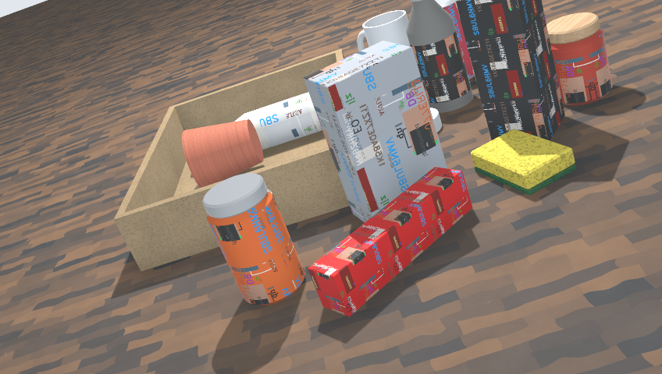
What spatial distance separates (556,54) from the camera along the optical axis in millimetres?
861

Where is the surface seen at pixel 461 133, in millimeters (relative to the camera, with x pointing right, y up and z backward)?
(166, 68, -924)

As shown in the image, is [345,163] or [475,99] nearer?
[345,163]

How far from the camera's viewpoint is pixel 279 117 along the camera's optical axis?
3.461ft

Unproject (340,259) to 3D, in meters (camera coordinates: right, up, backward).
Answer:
(0.009, -0.066, -0.659)

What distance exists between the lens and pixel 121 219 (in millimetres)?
846

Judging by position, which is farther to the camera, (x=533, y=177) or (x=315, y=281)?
(x=533, y=177)

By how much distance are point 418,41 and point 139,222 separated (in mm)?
428

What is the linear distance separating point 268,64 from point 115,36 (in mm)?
1258

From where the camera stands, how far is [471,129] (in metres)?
0.925

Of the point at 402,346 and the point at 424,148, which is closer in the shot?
the point at 402,346

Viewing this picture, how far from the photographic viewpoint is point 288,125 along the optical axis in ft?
3.462

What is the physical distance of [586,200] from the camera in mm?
698

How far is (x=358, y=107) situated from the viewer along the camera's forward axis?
0.722 metres

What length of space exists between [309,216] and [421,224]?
18.7 centimetres

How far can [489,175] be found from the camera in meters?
0.795

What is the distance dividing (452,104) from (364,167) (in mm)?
298
